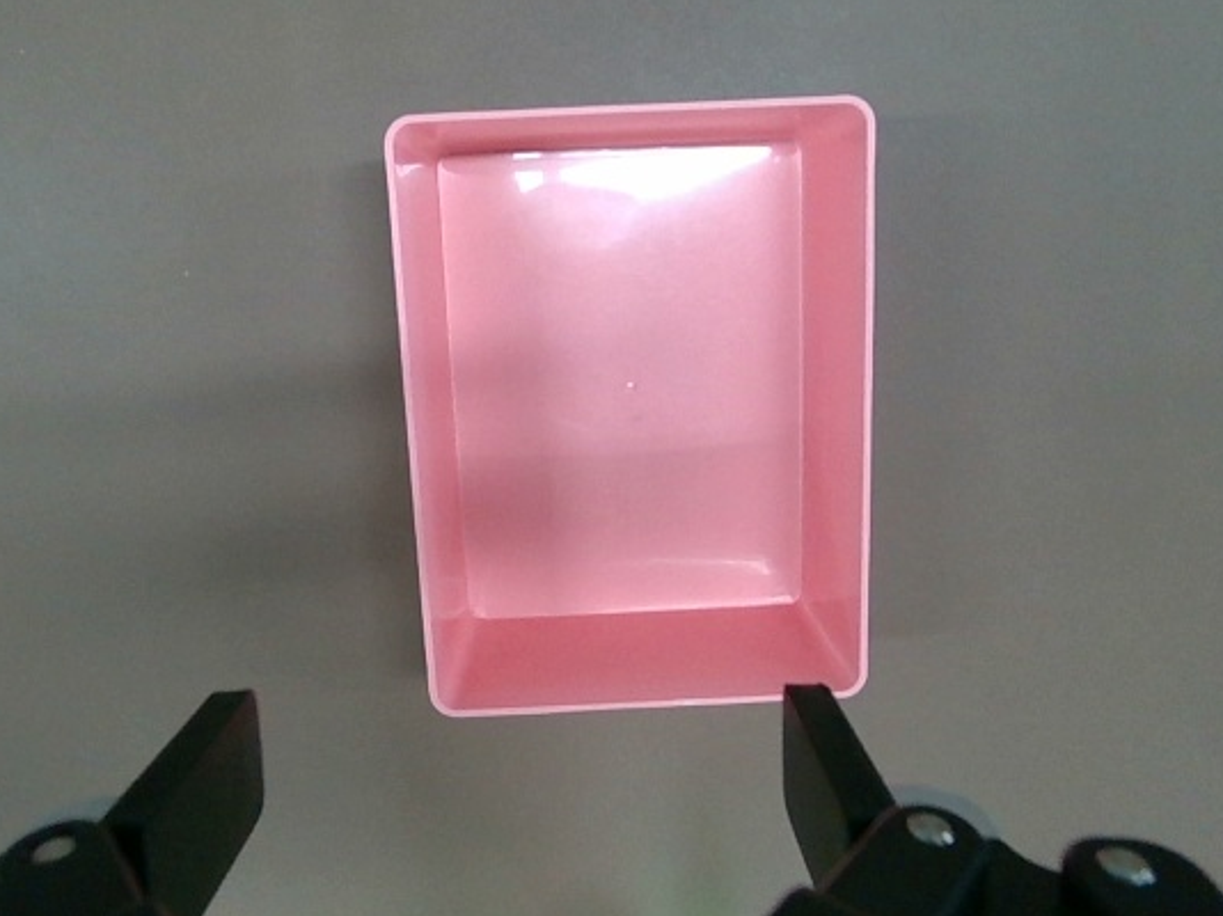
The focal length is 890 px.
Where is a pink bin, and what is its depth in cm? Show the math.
Position in the image: (853, 397)
Opposite edges: (406, 417), (870, 397)
Size in pixels = √((870 - 406)² + (417 - 397)²) = 464 px
Actual size ≈ 24.3 cm
Distance from the camera = focal length × actual size / size in pixels = 890 × 24.3 / 464 = 46.6 cm
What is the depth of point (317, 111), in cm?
52.4
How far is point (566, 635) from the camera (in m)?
0.56
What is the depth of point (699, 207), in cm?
53.6
